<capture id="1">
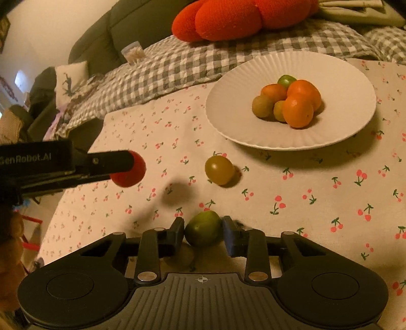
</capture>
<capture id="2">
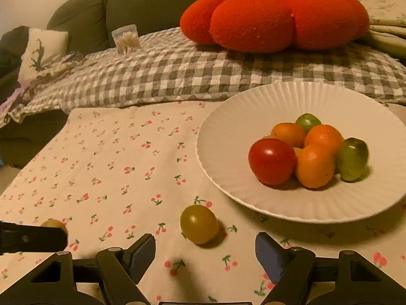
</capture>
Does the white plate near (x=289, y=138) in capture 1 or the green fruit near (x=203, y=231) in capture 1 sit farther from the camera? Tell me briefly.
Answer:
The white plate, by depth.
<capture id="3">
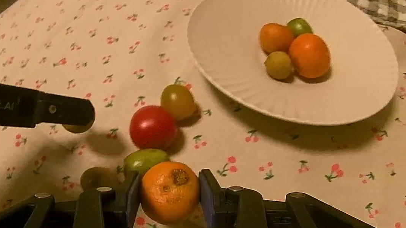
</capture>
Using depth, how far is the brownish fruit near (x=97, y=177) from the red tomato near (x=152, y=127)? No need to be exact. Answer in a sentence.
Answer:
My estimate is 2 inches.
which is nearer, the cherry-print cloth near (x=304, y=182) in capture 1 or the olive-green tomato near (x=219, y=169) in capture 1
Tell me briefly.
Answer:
The cherry-print cloth, I think.
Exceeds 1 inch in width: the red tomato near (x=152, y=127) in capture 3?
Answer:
yes
